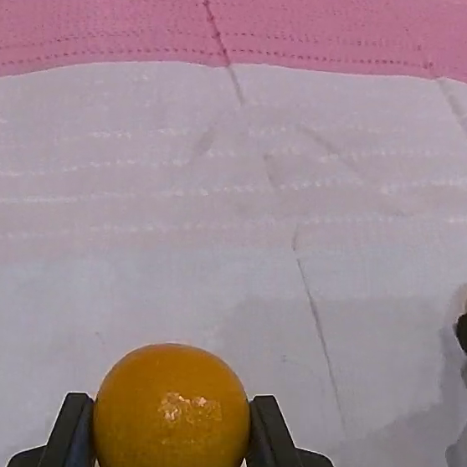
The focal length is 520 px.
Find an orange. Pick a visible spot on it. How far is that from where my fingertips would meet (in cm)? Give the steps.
Where the fingertips would meet: pixel (166, 408), depth ≈ 13.1 cm
Orange: pixel (172, 408), depth ≈ 10.1 cm
Forward = object depth - fingertip depth = 10.1 - 13.1 = -3.0 cm
Right of the fingertips ≈ 0.1 cm
Down from the fingertips ≈ -0.8 cm
Straight-line distance = √(forward² + right² + down²) = √((-3.0)² + 0.1² + (-0.8)²) = 3.1 cm
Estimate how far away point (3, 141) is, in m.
0.245
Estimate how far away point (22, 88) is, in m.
0.266
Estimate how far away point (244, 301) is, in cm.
20.3
